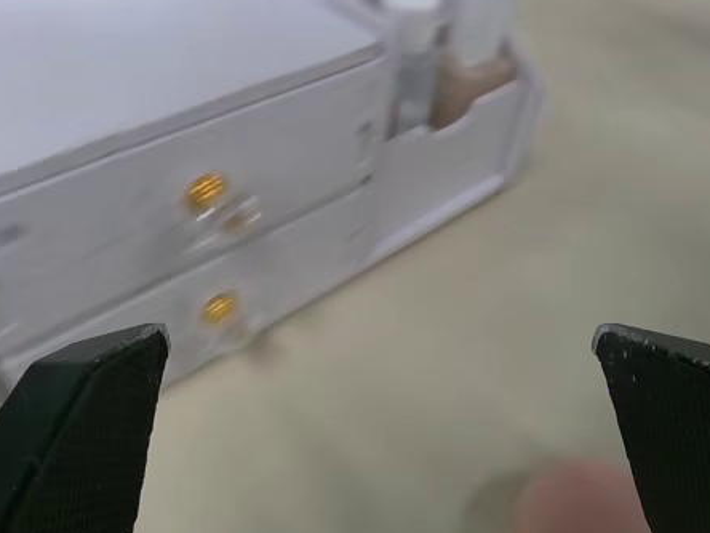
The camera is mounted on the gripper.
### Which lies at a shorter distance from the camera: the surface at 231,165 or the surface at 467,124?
the surface at 231,165

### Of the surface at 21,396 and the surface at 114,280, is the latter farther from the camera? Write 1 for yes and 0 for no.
1

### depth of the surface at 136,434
about 8.4 centimeters

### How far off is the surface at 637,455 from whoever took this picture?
about 9.0 centimeters

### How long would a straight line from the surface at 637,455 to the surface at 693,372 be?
about 1.9 centimeters

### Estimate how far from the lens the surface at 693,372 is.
about 7.8 centimeters

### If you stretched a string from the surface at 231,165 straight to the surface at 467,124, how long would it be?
about 14.0 centimeters

